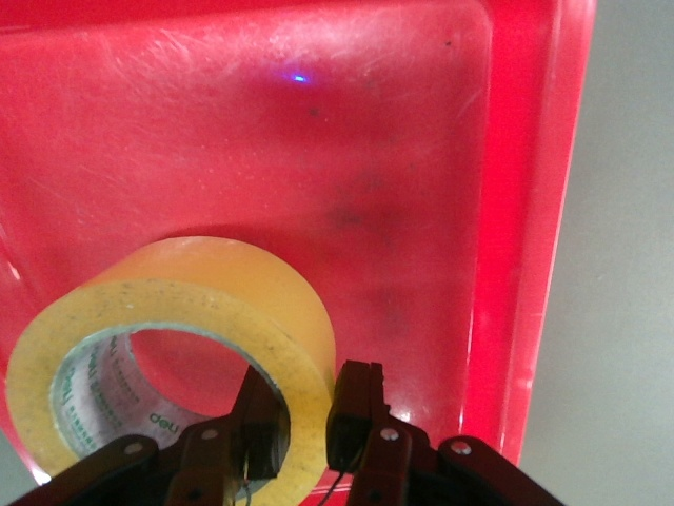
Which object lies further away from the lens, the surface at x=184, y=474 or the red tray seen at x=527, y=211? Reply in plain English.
I'd go with the red tray seen at x=527, y=211.
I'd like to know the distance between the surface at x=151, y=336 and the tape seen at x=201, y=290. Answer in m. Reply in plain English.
Looks like 0.113 m.
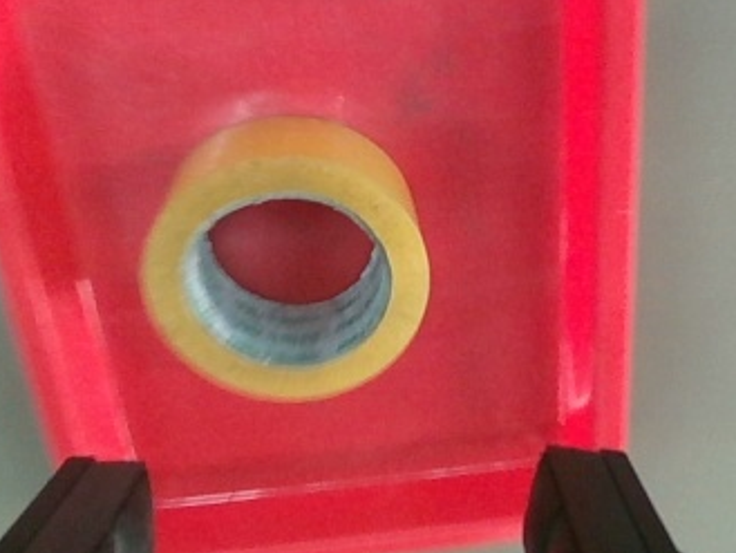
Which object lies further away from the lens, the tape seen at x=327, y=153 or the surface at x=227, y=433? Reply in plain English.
I'd go with the surface at x=227, y=433.
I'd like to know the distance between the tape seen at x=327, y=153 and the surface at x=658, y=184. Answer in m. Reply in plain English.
Looks like 0.157 m.
